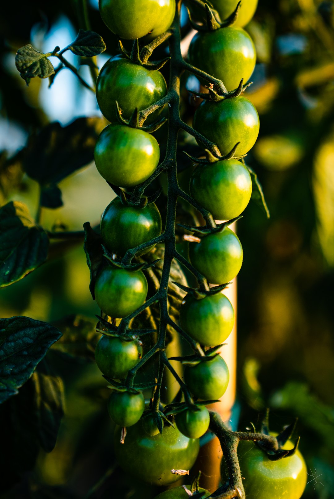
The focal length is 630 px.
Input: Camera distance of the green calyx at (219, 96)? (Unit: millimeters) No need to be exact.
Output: 245 mm
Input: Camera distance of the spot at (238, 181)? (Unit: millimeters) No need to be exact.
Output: 238 mm
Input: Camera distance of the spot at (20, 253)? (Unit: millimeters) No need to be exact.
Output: 300 mm
